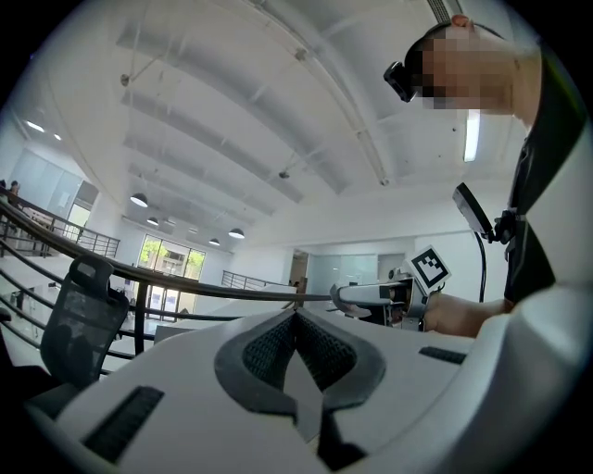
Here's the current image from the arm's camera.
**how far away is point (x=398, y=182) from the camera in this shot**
8.7 ft

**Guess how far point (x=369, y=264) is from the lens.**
14.9 ft

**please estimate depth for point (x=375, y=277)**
14.0 ft

